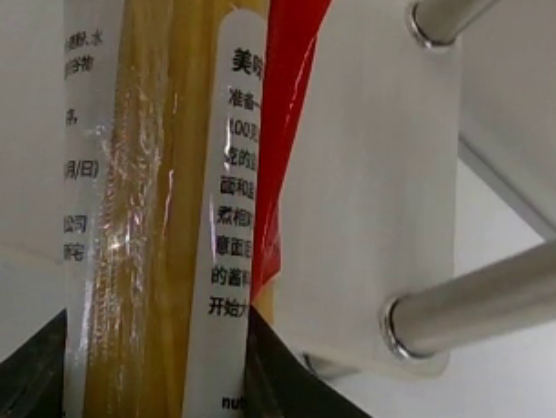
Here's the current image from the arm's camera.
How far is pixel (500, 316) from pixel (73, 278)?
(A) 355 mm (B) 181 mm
B
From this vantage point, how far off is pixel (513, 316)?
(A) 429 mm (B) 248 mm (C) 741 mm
B
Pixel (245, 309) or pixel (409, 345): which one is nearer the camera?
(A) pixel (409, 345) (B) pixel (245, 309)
B
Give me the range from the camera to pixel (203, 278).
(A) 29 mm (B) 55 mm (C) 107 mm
C
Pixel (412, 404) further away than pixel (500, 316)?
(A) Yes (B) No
A
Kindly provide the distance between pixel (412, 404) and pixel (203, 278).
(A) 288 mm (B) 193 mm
A
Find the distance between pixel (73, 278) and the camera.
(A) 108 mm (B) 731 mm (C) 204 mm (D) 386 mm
A
